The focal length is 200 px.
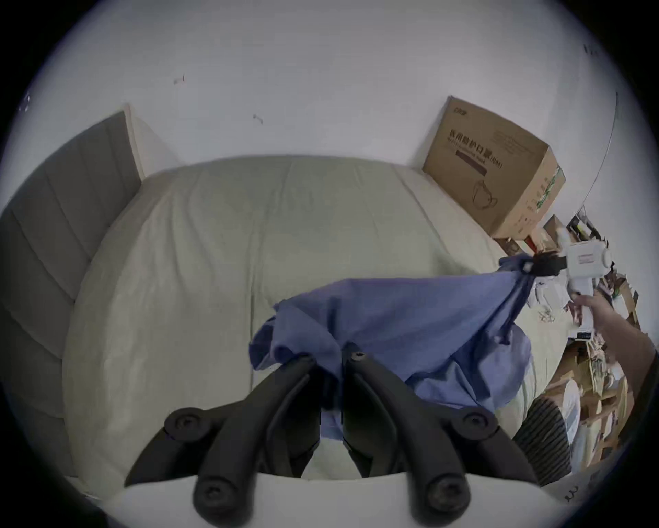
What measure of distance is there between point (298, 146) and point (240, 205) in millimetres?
474

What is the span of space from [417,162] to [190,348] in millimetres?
1279

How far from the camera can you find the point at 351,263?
42.0 cm

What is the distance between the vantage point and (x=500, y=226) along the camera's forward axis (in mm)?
611

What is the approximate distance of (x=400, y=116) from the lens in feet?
2.420

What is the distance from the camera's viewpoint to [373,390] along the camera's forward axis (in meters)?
0.065

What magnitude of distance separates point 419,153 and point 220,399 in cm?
129.7

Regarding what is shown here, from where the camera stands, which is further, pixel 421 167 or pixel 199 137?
pixel 421 167

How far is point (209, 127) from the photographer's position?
1.872 ft

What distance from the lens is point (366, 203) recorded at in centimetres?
59.5

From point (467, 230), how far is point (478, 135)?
49.2cm

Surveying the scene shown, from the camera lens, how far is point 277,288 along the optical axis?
1.156 feet

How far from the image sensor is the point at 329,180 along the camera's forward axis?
65.7cm

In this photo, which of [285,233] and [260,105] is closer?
[285,233]

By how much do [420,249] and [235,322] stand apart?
0.474 m

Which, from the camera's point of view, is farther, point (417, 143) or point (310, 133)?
point (417, 143)

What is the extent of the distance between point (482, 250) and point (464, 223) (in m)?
0.154

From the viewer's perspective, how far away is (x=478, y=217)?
2.330ft

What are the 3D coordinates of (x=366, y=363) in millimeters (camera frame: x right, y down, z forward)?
(16, 45, 81)

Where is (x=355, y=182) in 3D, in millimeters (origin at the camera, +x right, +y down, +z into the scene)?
(93, -307, 681)

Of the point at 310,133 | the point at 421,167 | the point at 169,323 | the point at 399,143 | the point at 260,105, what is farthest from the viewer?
the point at 421,167

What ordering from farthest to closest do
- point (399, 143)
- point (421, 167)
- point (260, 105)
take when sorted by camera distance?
point (421, 167) > point (399, 143) > point (260, 105)

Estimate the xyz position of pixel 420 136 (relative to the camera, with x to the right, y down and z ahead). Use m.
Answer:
(0.494, -0.701, 0.845)
